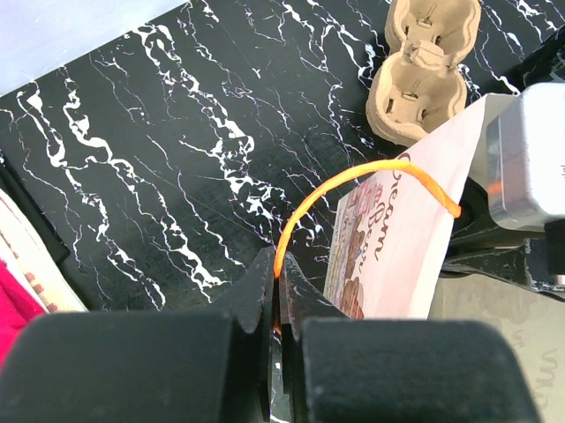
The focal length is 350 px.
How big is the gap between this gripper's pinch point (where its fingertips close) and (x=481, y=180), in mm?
209

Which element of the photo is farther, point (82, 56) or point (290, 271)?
point (82, 56)

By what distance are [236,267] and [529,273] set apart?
309 millimetres

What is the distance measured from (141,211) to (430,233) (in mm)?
334

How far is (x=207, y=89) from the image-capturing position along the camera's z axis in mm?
434

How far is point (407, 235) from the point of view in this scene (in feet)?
0.630

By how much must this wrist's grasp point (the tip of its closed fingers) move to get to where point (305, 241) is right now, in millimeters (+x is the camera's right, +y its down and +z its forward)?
(29, 14, 271)

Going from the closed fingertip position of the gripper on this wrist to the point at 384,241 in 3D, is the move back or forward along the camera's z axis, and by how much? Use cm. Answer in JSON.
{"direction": "forward", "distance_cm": 7.2}

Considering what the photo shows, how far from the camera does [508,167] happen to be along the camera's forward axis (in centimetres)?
10.7

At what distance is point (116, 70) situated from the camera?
0.423m

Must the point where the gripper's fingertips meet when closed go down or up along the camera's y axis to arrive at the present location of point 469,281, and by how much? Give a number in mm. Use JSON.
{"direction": "down", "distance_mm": 50}

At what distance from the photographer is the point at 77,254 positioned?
0.387 meters

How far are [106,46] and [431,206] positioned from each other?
44.2cm

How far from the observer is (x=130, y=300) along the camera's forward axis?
386 millimetres

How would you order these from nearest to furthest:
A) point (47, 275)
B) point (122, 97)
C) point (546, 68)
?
point (47, 275) < point (122, 97) < point (546, 68)

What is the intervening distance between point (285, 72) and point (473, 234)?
0.330 m

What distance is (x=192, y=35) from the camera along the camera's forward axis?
1.450 ft

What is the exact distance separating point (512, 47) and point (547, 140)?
529 millimetres

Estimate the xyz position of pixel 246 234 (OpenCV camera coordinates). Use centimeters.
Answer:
(-4.4, 2.4, 41.3)

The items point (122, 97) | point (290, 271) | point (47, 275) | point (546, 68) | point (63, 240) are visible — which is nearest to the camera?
point (290, 271)

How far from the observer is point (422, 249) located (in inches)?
6.77

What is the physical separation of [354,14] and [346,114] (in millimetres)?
150

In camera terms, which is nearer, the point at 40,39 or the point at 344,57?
the point at 40,39

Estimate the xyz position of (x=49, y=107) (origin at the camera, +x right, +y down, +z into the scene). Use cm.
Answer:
(-28.0, -12.9, 40.7)

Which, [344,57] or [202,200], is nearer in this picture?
[202,200]

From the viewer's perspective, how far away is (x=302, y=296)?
0.303 feet

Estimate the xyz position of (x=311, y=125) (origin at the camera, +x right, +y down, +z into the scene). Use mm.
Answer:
(35, -115, 444)
